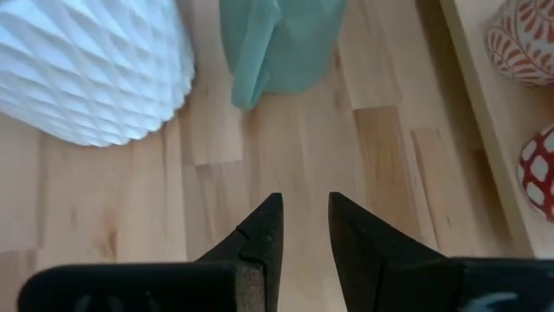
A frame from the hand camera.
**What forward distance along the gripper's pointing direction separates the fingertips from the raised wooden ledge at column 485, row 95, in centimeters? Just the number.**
9.2

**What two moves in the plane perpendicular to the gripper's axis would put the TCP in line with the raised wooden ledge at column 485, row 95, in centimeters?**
12.4 to the right; 2.9 up

